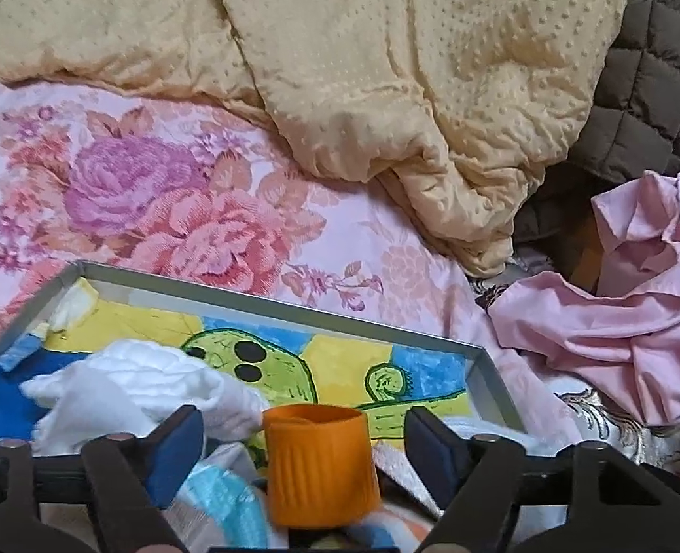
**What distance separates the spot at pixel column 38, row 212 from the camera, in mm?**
Looks like 369 mm.

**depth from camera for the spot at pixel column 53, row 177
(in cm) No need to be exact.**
Estimated at 39 cm.

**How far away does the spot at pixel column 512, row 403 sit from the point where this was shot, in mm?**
About 341 mm.

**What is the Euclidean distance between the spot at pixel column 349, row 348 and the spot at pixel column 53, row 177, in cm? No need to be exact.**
Straight line: 31 cm.

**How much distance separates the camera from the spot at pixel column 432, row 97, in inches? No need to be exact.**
Its depth is about 24 in.

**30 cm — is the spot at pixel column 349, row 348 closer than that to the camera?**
no

